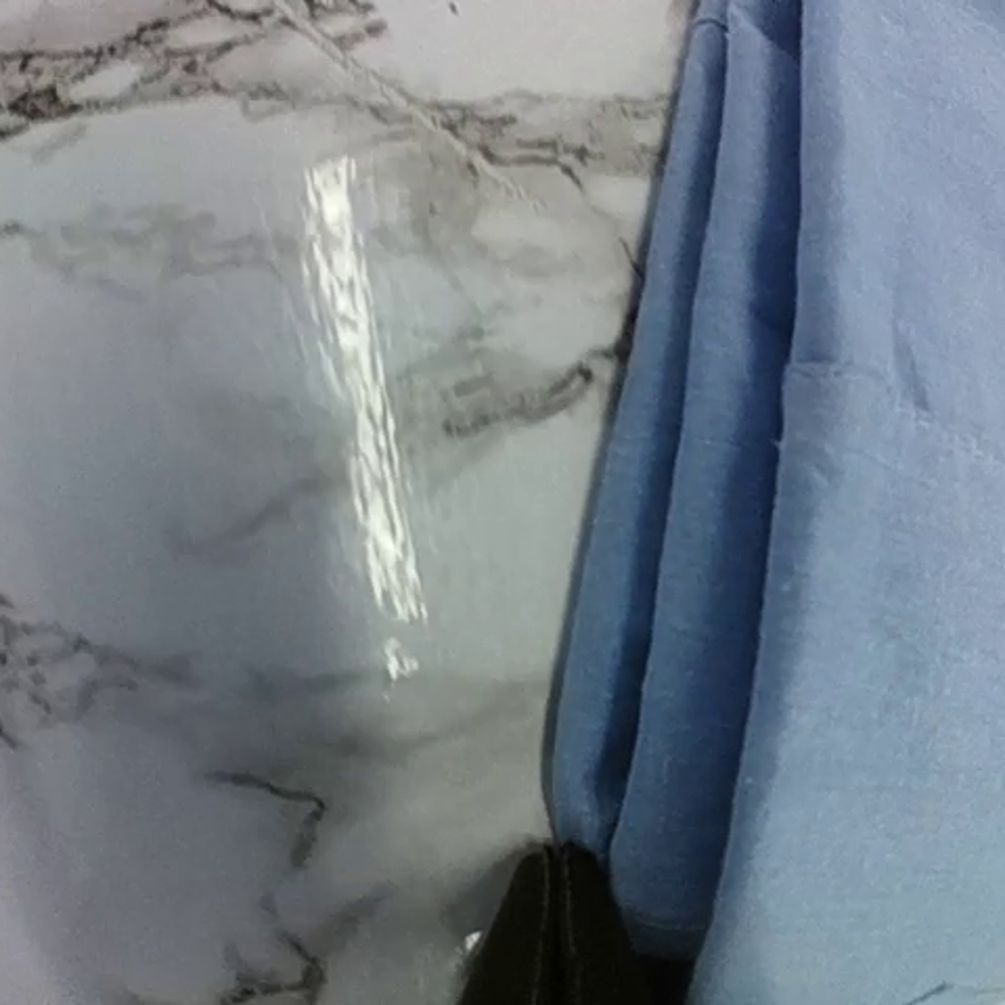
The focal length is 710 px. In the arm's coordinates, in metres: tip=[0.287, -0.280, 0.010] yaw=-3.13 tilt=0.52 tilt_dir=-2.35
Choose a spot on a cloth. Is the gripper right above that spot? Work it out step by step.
Cloth: pixel (930, 606)
Where the gripper would land: (552, 876)
Error right in the image ≈ 0.073 m
Error up in the image ≈ 0.034 m
Image right, in the arm's axes = (cos(yaw), sin(yaw)) = (cos(-3.13), sin(-3.13)) = (-1.000, -0.012)
Image up, in the arm's axes = (-sin(yaw), cos(yaw)) = (0.012, -1.000)
Move = error right × image right + error up × image up = 0.073 × (-1.000, -0.012) + 0.034 × (0.012, -1.000) = (-0.073, -0.035) m
New position = tip + move = (0.287, -0.280) + (-0.073, -0.035) = (0.214, -0.315) m
Length of the move = √((-0.073)² + (-0.035)²) = 0.081 m
Lined up (within 0.02 m)? 0.081 ≥ 0.02, so no
